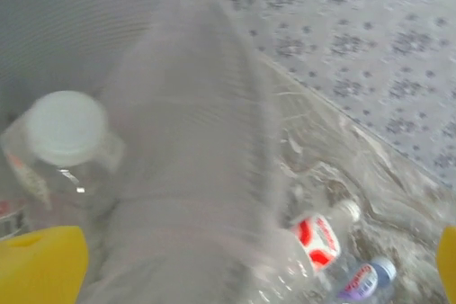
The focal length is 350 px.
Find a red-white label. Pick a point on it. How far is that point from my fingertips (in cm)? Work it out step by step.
Where the fingertips would meet: at (261, 246), depth ≈ 9.3 cm
Red-white label: at (318, 239), depth ≈ 39.4 cm
Ahead = object depth - fingertip depth = 39.4 - 9.3 = 30.1 cm
Right of the fingertips ≈ 6.9 cm
Down from the fingertips ≈ 10.6 cm
Distance = sqrt(ahead^2 + right^2 + down^2) = sqrt(30.1^2 + 6.9^2 + 10.6^2) = 32.6 cm
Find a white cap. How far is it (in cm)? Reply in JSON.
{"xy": [67, 121], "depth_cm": 20.2}
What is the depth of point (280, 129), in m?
0.514
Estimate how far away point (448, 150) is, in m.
0.596
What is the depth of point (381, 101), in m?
0.564
